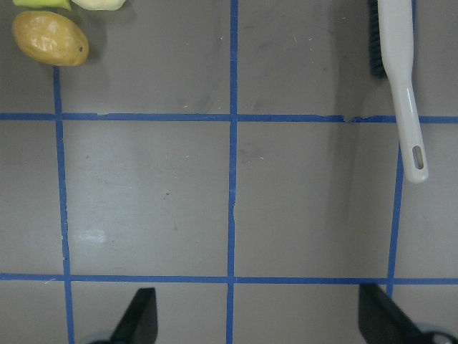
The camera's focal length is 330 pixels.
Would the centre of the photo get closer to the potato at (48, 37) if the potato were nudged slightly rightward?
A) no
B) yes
B
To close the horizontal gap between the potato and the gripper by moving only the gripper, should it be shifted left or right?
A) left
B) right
A
